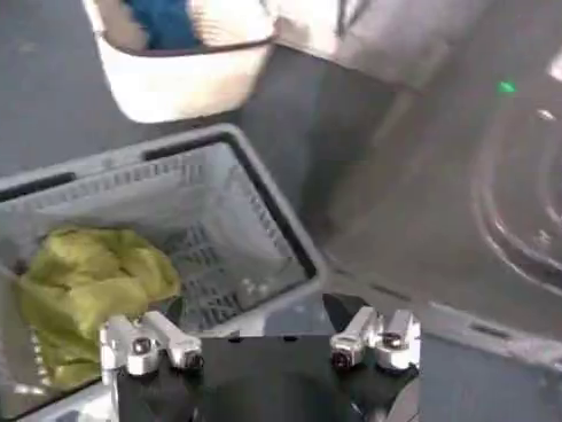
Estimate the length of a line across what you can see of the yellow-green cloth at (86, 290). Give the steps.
True span ≈ 21.3 cm
Edges: (38, 340), (140, 236)
Apparent span = sqrt((140 - 38)^2 + (340 - 236)^2) = 146 px
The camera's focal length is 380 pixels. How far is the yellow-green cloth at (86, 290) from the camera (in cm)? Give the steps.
Distance = focal length * true span / apparent span = 380 * 21.3 / 146 = 55.4 cm
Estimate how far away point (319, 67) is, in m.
1.099
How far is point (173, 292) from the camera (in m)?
0.625
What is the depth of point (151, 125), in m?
0.861
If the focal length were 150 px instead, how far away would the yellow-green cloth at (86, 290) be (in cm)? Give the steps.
Distance = focal length * true span / apparent span = 150 * 21.3 / 146 = 21.9 cm
